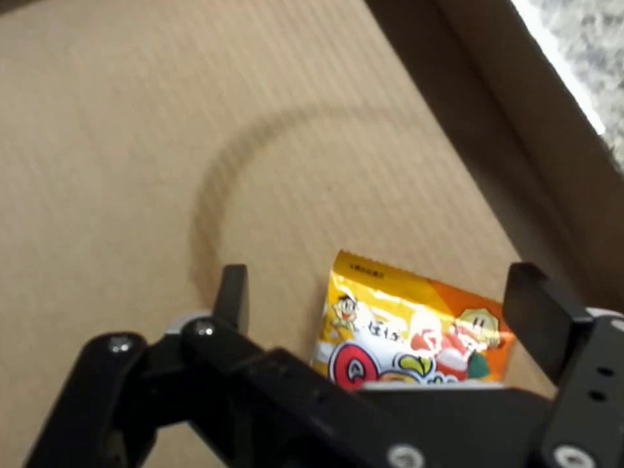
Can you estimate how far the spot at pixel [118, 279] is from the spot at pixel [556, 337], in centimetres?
Approximately 17.8 centimetres.
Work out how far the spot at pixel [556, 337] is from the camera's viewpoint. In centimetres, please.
Approximately 13.4 centimetres.
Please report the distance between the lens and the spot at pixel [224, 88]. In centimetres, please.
Approximately 24.1 centimetres.
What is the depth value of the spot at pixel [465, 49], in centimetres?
Approximately 25.4 centimetres.
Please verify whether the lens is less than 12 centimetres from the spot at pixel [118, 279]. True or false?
False.
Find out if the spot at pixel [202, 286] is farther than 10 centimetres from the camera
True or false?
True.
